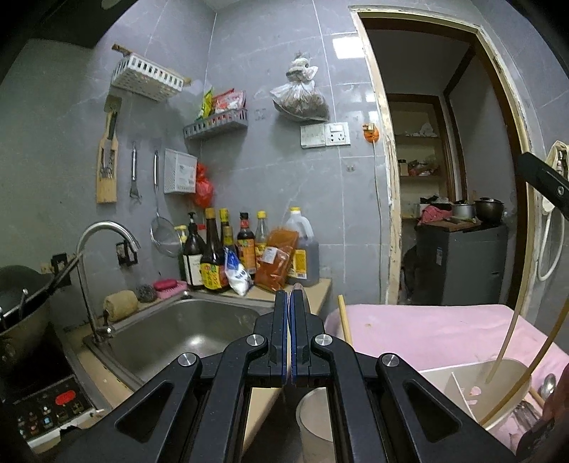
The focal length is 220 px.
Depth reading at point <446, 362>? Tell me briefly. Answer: Approximately 240 millimeters.
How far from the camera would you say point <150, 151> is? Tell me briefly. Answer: About 605 millimeters.
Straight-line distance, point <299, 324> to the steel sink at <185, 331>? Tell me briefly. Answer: Roughly 635 millimeters.
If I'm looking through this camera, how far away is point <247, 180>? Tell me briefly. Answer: 805 millimeters.
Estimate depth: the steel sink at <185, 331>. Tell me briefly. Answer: Estimated at 587 millimeters.
